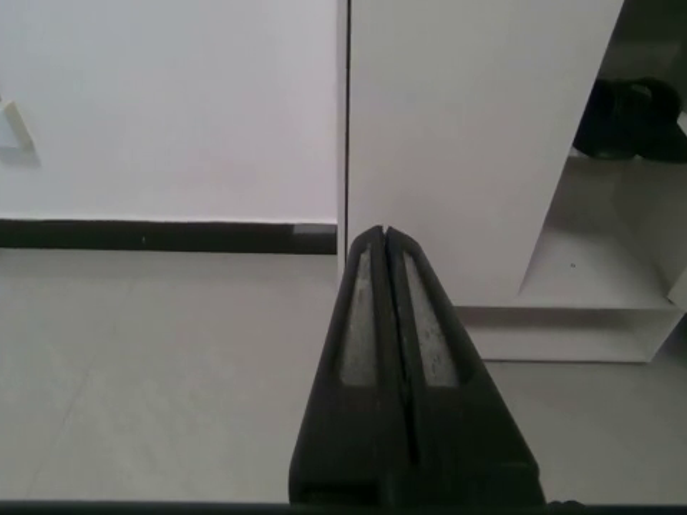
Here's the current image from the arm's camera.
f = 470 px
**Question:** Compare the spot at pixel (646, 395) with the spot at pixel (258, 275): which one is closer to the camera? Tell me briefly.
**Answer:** The spot at pixel (646, 395) sits closer.

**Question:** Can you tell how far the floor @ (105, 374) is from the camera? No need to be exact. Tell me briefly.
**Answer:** Roughly 779 mm from the viewpoint.

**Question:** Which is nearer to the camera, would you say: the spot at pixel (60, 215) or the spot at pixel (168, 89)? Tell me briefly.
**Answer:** The spot at pixel (168, 89) is closer.

